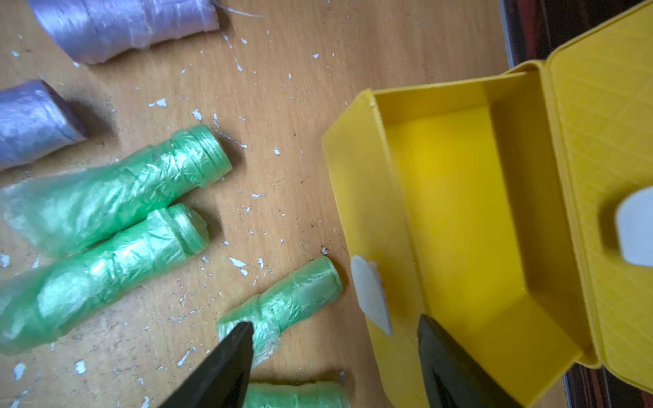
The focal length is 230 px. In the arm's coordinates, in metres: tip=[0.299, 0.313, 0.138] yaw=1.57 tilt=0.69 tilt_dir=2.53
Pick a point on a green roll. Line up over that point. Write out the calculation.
Green roll: pixel (293, 300)
Spot straight below the gripper: (273, 272)
Offset right in the picture: about 0.011 m
Offset up in the picture: about -0.015 m
Picture right, in the arm's axes = (cos(yaw), sin(yaw)) = (cos(1.57), sin(1.57)) = (0.001, 1.000)
Picture up, in the arm's axes = (-sin(yaw), cos(yaw)) = (-1.000, 0.001)
Move = offset right * picture right + offset up * picture up = 0.011 * (0.001, 1.000) + (-0.015) * (-1.000, 0.001) = (0.015, 0.011) m
New position = tip + move = (0.299, 0.313) + (0.015, 0.011) = (0.314, 0.324) m
Length of the move = sqrt(0.015^2 + 0.011^2) = 0.019 m
Lined up already (within 0.02 m)? 0.019 < 0.02, so yes
